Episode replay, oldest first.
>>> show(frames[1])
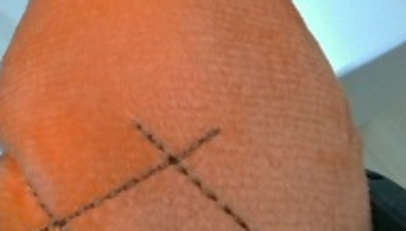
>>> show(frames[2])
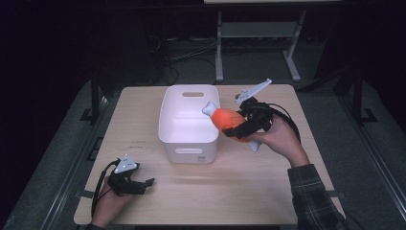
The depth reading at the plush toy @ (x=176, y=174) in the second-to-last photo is 7 cm.
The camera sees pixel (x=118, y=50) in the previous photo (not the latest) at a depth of 7 cm.
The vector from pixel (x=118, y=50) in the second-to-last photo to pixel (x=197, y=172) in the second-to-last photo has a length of 2 cm.
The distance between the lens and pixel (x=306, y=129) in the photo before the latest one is 7 cm.
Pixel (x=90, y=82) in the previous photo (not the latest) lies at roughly 7 cm from the camera.
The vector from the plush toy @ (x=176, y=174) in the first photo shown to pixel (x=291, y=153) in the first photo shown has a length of 2 cm.
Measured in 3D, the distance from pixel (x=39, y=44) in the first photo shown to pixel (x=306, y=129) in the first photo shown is 4 cm.
